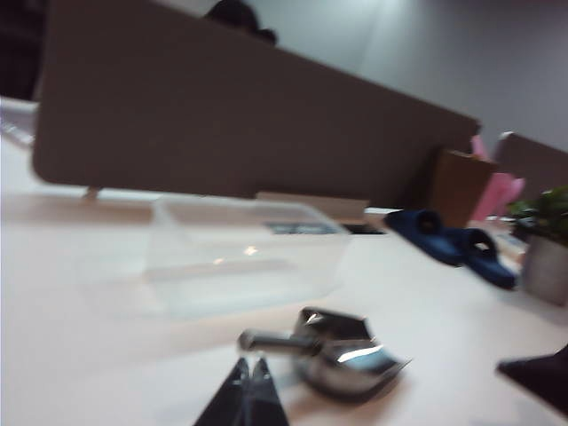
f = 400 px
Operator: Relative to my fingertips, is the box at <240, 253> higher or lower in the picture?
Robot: higher
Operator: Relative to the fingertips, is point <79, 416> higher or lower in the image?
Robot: lower
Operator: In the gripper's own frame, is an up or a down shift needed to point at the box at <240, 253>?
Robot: down
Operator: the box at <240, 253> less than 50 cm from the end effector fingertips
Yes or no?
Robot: yes
